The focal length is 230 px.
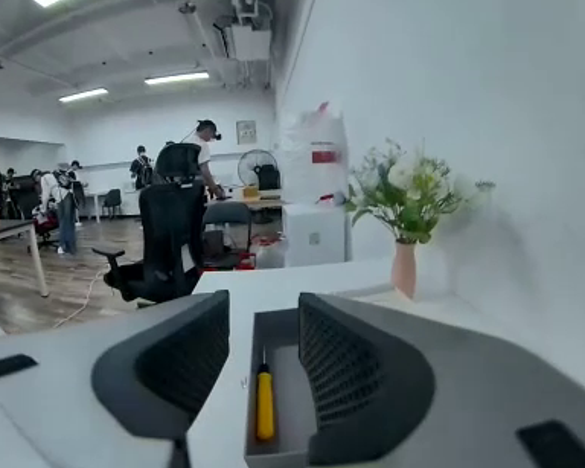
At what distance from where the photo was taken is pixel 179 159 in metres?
1.07

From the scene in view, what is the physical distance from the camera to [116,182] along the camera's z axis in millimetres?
4142

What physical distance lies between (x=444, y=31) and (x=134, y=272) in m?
1.78

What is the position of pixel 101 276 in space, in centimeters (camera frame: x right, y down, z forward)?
(-212.7, 58.1, 215.2)

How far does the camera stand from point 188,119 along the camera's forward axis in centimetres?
401.4

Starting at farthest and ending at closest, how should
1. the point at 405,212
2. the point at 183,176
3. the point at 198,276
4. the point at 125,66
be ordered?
the point at 125,66
the point at 198,276
the point at 183,176
the point at 405,212

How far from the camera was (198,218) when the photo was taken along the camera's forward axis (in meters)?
1.43

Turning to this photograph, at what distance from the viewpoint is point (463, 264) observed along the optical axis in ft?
1.53

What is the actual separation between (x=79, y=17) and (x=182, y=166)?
3.45m

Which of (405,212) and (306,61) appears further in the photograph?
(306,61)

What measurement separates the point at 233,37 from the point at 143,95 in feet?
9.12

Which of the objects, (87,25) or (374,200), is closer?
(374,200)

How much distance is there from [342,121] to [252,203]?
1.37m

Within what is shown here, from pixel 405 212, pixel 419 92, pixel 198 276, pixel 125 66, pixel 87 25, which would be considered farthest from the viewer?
pixel 125 66

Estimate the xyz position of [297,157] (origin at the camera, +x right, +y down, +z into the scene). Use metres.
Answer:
(0.031, -0.368, 1.085)

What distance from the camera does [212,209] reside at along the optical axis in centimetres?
189.7

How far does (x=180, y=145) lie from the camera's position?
1057mm

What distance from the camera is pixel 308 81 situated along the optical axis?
1548 mm

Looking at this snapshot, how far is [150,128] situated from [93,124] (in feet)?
4.73

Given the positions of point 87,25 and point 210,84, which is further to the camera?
point 210,84

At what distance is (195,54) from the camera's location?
316.5 cm

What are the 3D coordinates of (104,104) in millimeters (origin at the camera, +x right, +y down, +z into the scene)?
(-4068, -2657, 3508)

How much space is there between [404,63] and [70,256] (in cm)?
423.0
